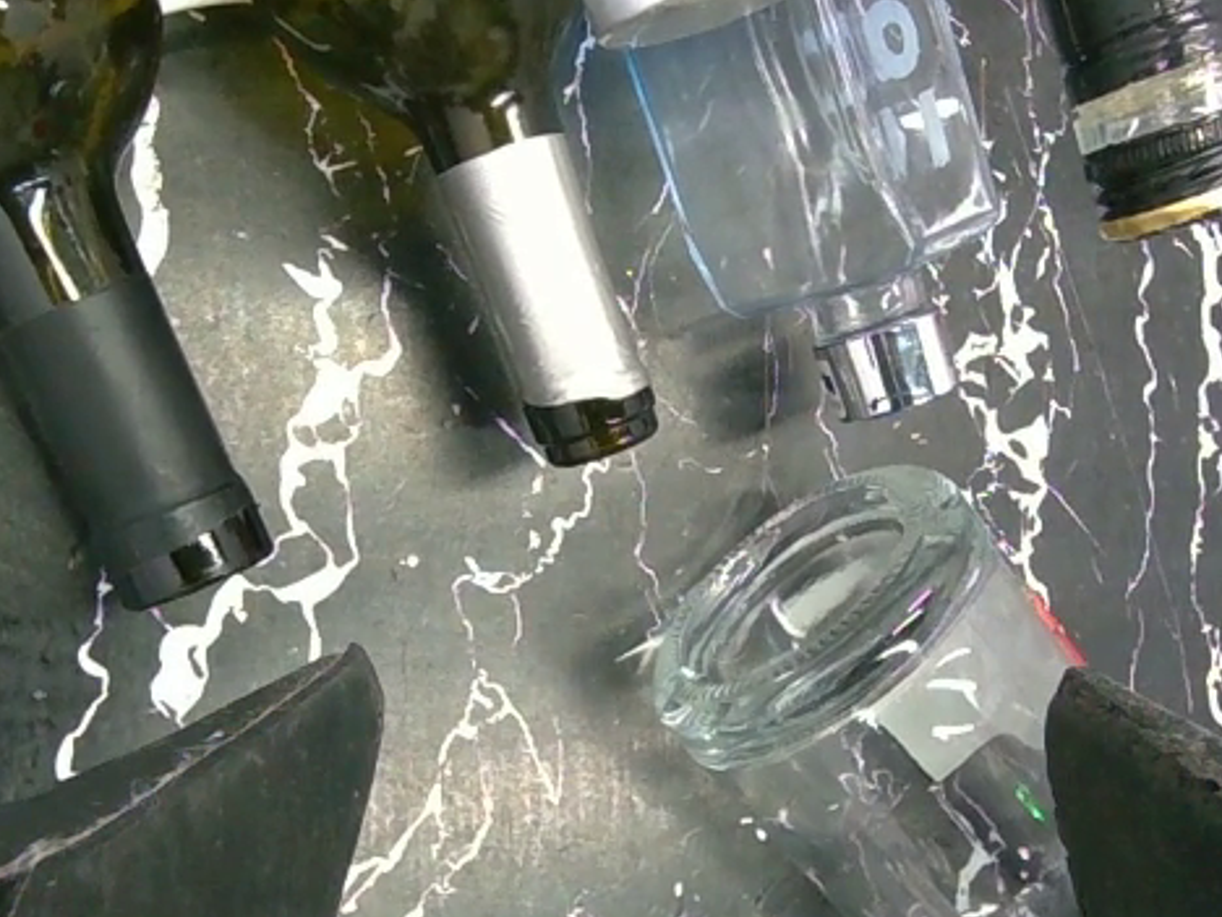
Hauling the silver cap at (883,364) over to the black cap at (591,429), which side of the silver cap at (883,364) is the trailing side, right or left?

Right

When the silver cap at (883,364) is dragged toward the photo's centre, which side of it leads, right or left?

Left

